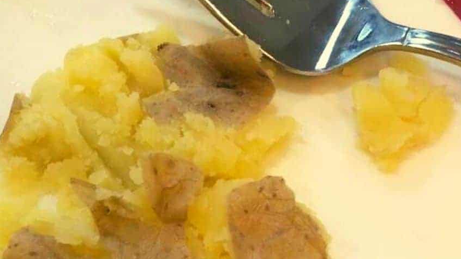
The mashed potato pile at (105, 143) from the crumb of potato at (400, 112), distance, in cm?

7.2 centimetres

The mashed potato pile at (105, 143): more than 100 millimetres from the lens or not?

yes

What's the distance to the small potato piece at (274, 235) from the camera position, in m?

0.232 metres

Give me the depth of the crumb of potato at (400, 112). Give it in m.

0.255 metres

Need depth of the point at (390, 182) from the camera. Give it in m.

0.250 metres

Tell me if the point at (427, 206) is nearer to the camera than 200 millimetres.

no

